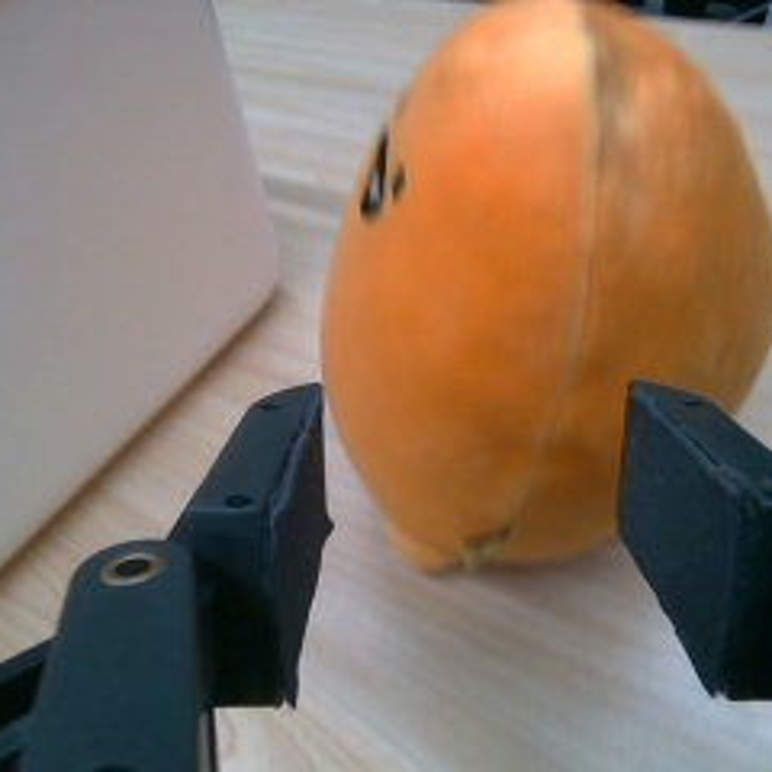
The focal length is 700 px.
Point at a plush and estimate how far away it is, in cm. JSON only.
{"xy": [554, 268], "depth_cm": 13.0}
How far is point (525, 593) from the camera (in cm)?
20.8
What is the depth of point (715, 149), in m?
0.125
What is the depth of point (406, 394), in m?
0.153
